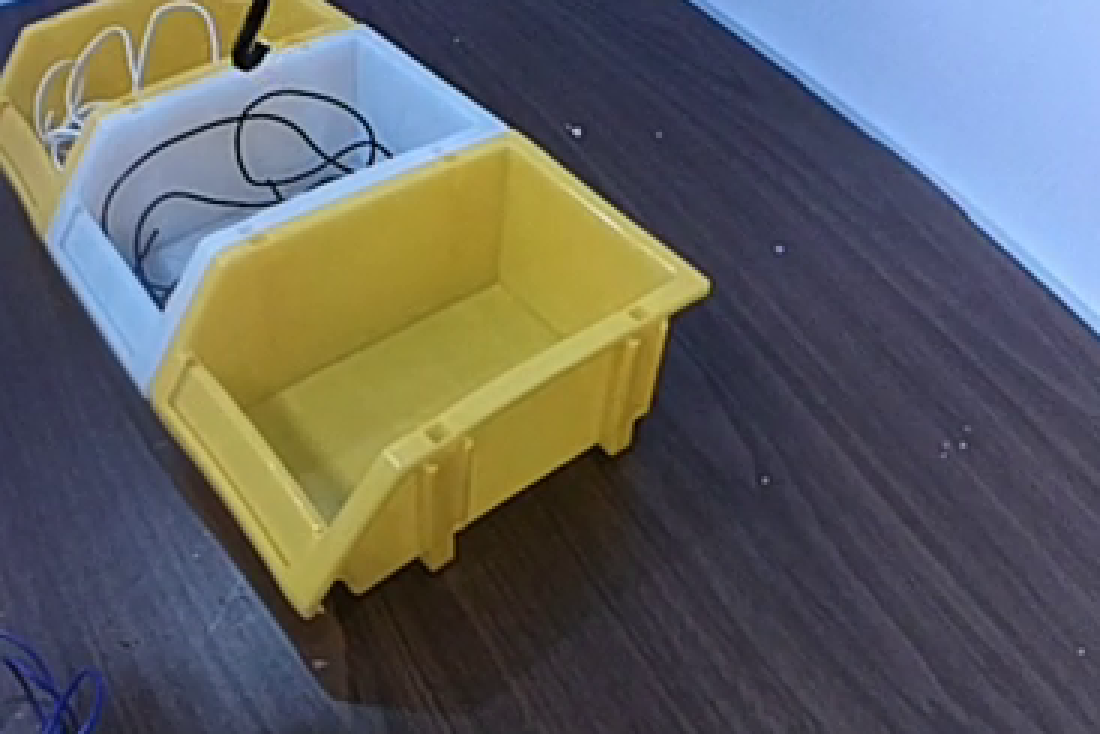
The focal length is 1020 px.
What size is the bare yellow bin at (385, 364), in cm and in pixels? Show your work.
True size ≈ 18.1 cm
Edges: (214, 484), (628, 219)
Size in pixels = √((628 − 214)² + (484 − 219)²) = 492 px
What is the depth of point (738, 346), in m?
0.464
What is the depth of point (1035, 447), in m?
0.448
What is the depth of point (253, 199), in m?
0.477
